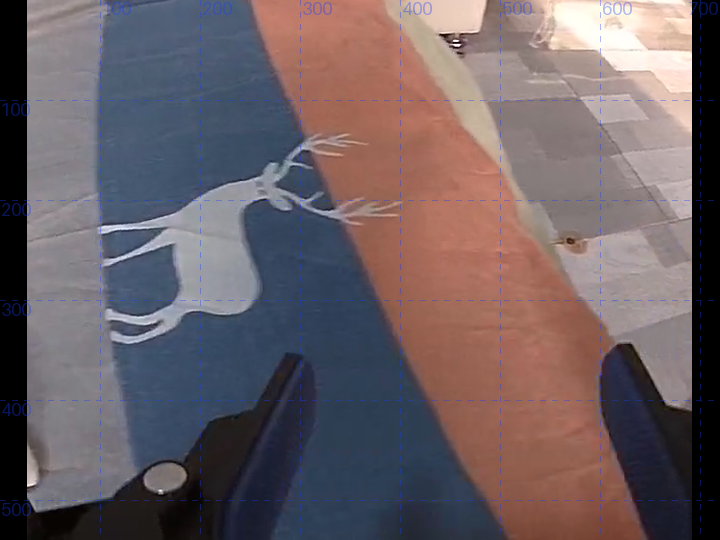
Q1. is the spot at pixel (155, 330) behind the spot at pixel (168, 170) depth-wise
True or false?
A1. False.

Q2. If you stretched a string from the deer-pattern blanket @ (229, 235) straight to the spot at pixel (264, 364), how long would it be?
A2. My estimate is 77 millimeters.

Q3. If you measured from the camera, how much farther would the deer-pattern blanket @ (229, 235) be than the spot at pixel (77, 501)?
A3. 79 millimeters, approximately.

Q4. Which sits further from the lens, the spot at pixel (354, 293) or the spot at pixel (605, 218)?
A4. That's the spot at pixel (605, 218).

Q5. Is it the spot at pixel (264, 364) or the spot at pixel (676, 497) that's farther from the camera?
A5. The spot at pixel (264, 364), by depth.

